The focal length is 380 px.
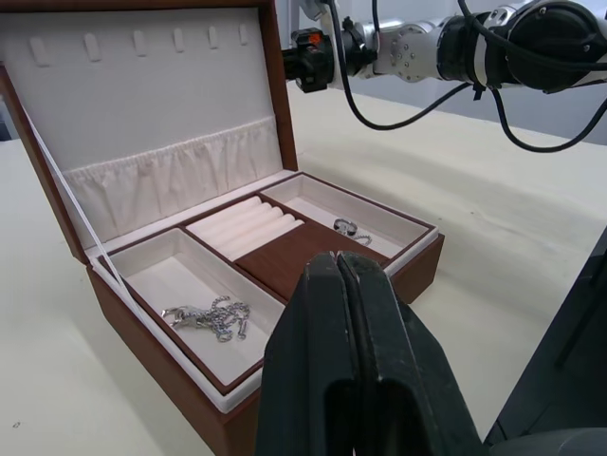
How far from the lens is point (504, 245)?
1.296 feet

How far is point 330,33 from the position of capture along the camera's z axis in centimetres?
39.2

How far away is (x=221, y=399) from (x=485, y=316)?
0.750ft

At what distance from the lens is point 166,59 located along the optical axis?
0.976 feet

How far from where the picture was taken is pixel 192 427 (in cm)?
22.5

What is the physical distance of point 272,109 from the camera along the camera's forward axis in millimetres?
392

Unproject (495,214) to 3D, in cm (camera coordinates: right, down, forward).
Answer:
(23.5, -1.5, 45.4)

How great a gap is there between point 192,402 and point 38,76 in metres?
0.226

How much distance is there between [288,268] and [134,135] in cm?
16.2

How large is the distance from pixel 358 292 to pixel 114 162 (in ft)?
0.890

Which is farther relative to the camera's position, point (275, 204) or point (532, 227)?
point (532, 227)

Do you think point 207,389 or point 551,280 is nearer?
point 207,389

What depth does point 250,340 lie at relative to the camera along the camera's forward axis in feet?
0.788

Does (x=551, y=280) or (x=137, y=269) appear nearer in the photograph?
(x=137, y=269)

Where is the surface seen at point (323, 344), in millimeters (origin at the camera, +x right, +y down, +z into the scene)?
(3, 20, 62)

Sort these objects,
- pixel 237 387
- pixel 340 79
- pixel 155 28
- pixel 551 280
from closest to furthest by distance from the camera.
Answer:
1. pixel 237 387
2. pixel 155 28
3. pixel 551 280
4. pixel 340 79

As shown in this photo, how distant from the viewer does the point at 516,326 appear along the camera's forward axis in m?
0.298

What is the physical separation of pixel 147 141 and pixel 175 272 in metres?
0.109

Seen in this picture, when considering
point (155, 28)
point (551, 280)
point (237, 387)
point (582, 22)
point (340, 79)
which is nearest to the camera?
point (237, 387)

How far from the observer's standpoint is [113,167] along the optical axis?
0.286 metres

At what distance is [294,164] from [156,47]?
178 millimetres

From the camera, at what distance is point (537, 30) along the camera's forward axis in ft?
0.883

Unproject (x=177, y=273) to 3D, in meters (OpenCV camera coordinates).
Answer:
(-0.100, 0.037, 0.295)
